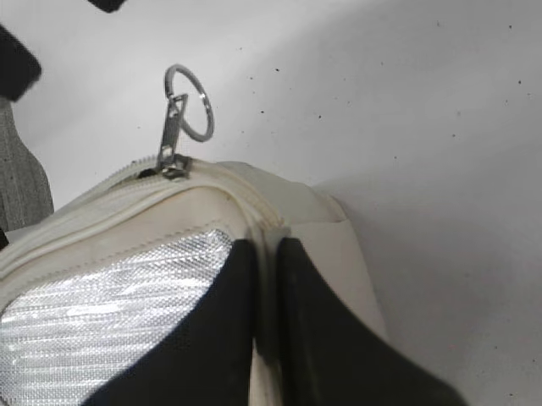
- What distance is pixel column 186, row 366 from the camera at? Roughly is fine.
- 64 mm or so.
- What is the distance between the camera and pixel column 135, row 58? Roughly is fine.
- Around 312 mm.
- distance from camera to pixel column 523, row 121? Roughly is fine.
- Looks like 204 mm.
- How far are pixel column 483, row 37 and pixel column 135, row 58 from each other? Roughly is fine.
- Looks like 232 mm.
